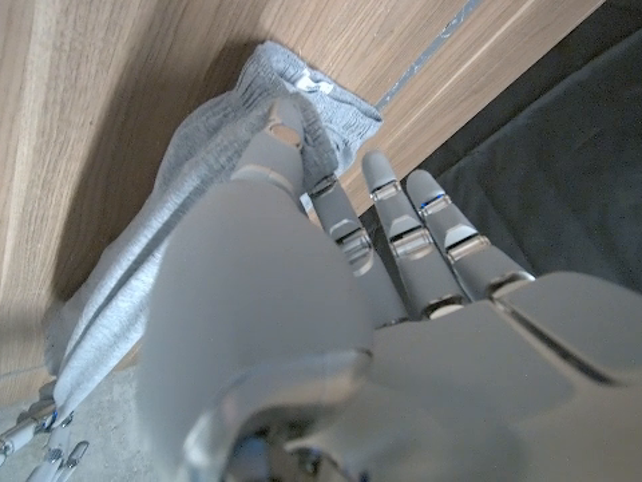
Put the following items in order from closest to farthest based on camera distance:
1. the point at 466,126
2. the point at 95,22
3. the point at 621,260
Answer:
the point at 95,22 < the point at 621,260 < the point at 466,126

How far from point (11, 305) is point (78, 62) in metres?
0.356

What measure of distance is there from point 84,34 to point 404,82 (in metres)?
0.345

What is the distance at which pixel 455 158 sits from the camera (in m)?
0.605

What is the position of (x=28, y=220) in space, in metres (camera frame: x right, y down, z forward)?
(-0.298, -0.019, 0.286)

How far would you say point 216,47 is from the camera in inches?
9.75

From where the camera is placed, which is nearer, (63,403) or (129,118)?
(129,118)

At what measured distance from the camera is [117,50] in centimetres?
21.3

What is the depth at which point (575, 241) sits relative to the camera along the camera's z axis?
48.8 cm

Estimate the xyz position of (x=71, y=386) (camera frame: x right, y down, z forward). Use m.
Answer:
(-0.293, 0.156, 0.324)

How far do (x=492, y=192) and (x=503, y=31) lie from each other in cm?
23.6

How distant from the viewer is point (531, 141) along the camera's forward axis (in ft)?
1.738

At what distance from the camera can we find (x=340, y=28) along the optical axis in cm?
29.3

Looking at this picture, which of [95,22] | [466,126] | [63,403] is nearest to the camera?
[95,22]

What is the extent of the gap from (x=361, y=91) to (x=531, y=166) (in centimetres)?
34.5

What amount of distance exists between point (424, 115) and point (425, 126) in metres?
0.034

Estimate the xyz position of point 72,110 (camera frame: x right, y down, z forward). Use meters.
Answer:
(-0.197, -0.095, 0.229)

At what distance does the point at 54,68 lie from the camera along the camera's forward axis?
0.665 ft

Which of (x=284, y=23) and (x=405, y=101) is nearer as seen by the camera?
(x=284, y=23)

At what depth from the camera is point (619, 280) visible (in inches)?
17.99

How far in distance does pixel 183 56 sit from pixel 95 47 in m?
0.060

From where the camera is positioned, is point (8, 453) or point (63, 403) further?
point (63, 403)

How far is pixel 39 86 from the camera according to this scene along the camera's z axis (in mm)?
205
